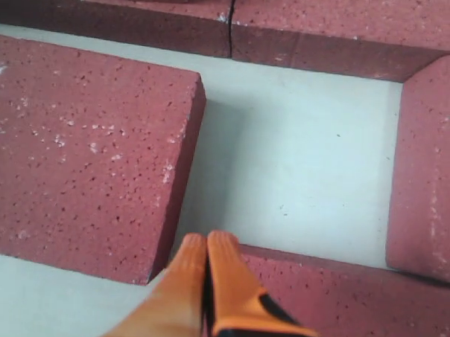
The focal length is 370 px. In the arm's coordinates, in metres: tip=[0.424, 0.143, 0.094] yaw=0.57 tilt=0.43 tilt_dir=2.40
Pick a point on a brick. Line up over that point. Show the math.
Brick: pixel (85, 135)
Going straight down, the gripper lands at: (227, 224)
Offset right in the image ≈ -0.076 m
Offset up in the image ≈ 0.051 m
Image right, in the arm's axes = (cos(yaw), sin(yaw)) = (cos(0.57), sin(0.57)) = (0.842, 0.540)
Image up, in the arm's axes = (-sin(yaw), cos(yaw)) = (-0.540, 0.842)
Move = offset right · image right + offset up · image up = -0.076 · (0.842, 0.540) + 0.051 · (-0.540, 0.842) = (-0.092, 0.002) m
Target = tip + move = (0.424, 0.143) + (-0.092, 0.002) = (0.332, 0.145) m
Distance to move = √((-0.092)² + 0.002²) = 0.092 m
Lined up before the move (within 0.02 m)? 0.092 ≥ 0.02, so no
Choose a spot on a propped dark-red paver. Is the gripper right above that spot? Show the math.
Propped dark-red paver: pixel (419, 213)
Going straight down, the gripper lands at: (227, 224)
Offset right in the image ≈ 0.101 m
Offset up in the image ≈ 0.013 m
Image right, in the arm's axes = (cos(yaw), sin(yaw)) = (cos(0.57), sin(0.57)) = (0.842, 0.540)
Image up, in the arm's axes = (-sin(yaw), cos(yaw)) = (-0.540, 0.842)
Move = offset right · image right + offset up · image up = 0.101 · (0.842, 0.540) + 0.013 · (-0.540, 0.842) = (0.078, 0.065) m
Target = tip + move = (0.424, 0.143) + (0.078, 0.065) = (0.502, 0.208) m
Distance to move = √(0.078² + 0.065²) = 0.102 m
Lined up (within 0.02 m)? 0.102 ≥ 0.02, so no
